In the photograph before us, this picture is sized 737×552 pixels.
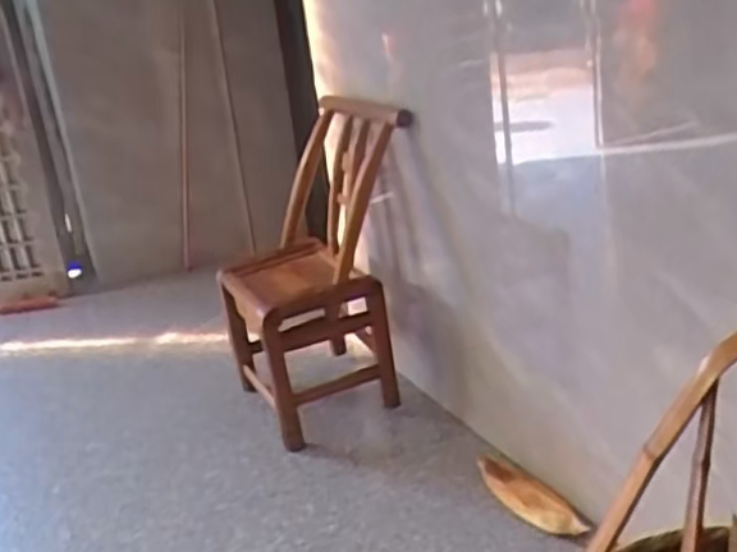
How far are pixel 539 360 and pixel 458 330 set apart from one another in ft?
0.522

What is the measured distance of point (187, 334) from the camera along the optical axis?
2.032m

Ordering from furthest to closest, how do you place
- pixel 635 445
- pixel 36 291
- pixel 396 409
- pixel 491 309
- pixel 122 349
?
pixel 36 291
pixel 122 349
pixel 396 409
pixel 491 309
pixel 635 445

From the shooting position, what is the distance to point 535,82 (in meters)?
2.295

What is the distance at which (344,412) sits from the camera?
161.9 cm

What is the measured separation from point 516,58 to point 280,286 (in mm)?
1013

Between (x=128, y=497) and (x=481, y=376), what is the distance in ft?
2.253

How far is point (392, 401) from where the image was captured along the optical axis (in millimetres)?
1672

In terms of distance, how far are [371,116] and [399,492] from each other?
660mm

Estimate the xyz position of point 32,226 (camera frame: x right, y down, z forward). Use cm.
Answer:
(-93.8, -13.8, 227.3)

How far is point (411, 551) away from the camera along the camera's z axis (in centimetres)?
130.0

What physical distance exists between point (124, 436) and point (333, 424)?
1.410 ft

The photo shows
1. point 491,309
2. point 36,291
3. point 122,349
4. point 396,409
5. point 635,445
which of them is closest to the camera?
point 635,445

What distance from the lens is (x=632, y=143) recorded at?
2482 mm

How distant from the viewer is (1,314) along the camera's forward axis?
2335 mm

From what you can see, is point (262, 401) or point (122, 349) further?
point (122, 349)

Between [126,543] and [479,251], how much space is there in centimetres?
79.0

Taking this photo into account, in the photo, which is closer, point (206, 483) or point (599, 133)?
point (206, 483)

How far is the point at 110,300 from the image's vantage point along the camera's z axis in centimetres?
244.3

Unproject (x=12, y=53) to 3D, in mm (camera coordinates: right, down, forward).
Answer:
(-908, -570, 2071)

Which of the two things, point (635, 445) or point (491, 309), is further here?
point (491, 309)

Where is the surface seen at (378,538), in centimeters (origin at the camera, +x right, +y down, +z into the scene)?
(1.5, 42.2, 133.3)

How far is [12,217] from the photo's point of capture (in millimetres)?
2238
